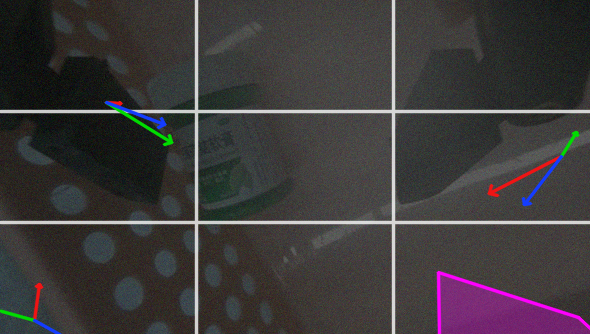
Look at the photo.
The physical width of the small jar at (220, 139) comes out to 3.2 centimeters.
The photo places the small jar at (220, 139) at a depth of 10.2 centimeters.
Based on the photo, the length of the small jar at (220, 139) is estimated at 5.5 centimeters.
